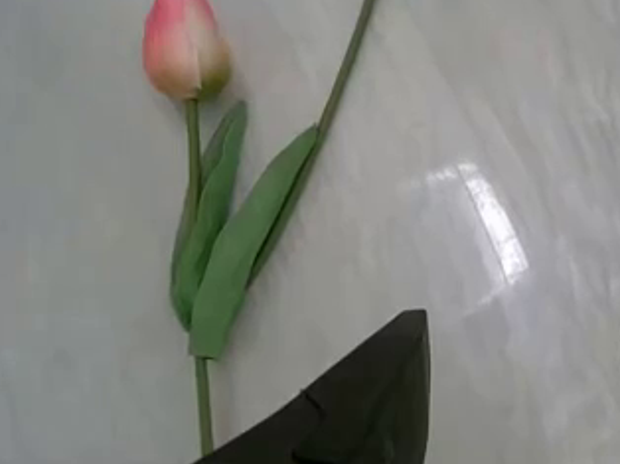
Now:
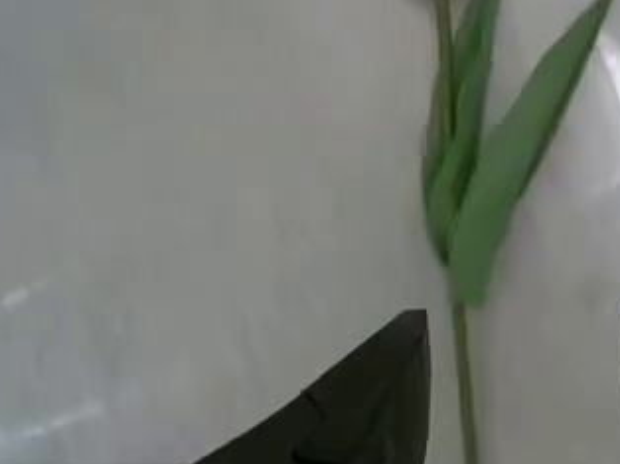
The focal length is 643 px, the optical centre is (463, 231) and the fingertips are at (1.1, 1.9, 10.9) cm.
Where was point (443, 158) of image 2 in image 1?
[188, 239]
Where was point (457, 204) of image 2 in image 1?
[199, 277]
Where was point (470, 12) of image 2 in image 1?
[218, 133]
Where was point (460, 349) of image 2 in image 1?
[202, 397]
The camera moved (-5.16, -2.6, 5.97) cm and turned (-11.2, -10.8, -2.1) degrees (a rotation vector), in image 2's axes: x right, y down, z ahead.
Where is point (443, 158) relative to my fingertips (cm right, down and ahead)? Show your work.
Same point in image 1: (188, 239)
Lens distortion: small
Without the rotation = (188, 239) rotated by (11.2, 10.8, 2.1) degrees = (321, 107)
Shift in x = 321 - 443 = -122 px
Pixels from centre = 321 - 463 = -142 px
Depth = (focal length · move right - pixels from centre · move ahead) / shift = (643 · (-5.16) - (-142) · 5.97) / (-122) = (-3317.88 - (-847.74)) / (-122) = -2470.14 / (-122) = 20.2 cm
Right of the camera = (x - centre x) · depth / focal length = (443 - 463) · 20.2 / 643 = -0.6 cm
Down from the camera = (y - centre y) · depth / focal length = (158 - 231) · 20.2 / 643 = -2.3 cm
From the fingertips = (right, down, depth) - fingertips = (-0.6, -2.3, 20.2) - (1.1, 1.9, 10.9) = (-1.7, -4.2, 9.3) cm
Is that point where the fingertips would close? no
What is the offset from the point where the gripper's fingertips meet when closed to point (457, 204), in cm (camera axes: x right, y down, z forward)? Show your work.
Same point in image 1: (199, 277)
Lens distortion: small
Without the rotation = (199, 277) rotated by (11.2, 10.8, 2.1) degrees = (332, 144)
Shift in x = 332 - 457 = -125 px
Pixels from centre = 332 - 463 = -131 px
Depth = (focal length · move right - pixels from centre · move ahead) / shift = (643 · (-5.16) - (-131) · 5.97) / (-125) = (-3317.88 - (-782.07)) / (-125) = -2535.81 / (-125) = 20.3 cm
Right of the camera = (x - centre x) · depth / focal length = (457 - 463) · 20.3 / 643 = -0.2 cm
Down from the camera = (y - centre y) · depth / focal length = (204 - 231) · 20.3 / 643 = -0.9 cm
From the fingertips = (right, down, depth) - fingertips = (-0.2, -0.9, 20.3) - (1.1, 1.9, 10.9) = (-1.3, -2.8, 9.4) cm
Is that point where the fingertips would close? no
